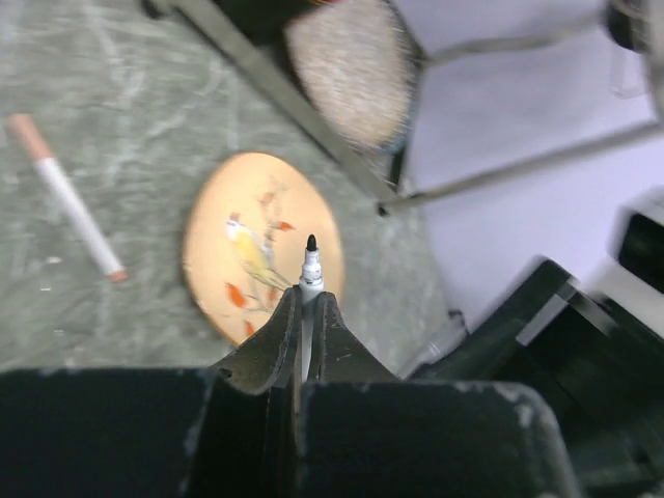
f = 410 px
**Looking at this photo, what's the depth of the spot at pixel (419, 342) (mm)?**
646

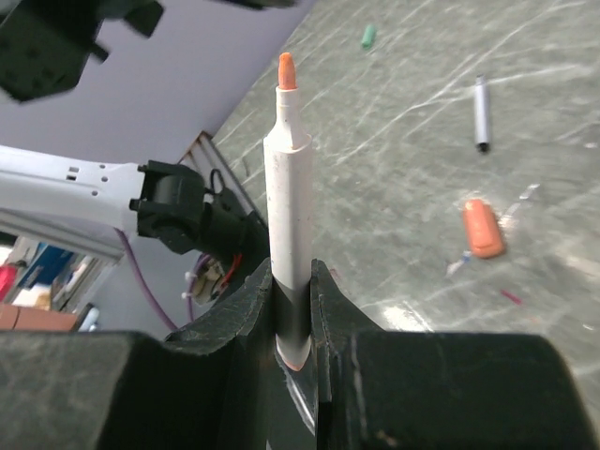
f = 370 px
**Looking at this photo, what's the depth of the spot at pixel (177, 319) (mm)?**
527

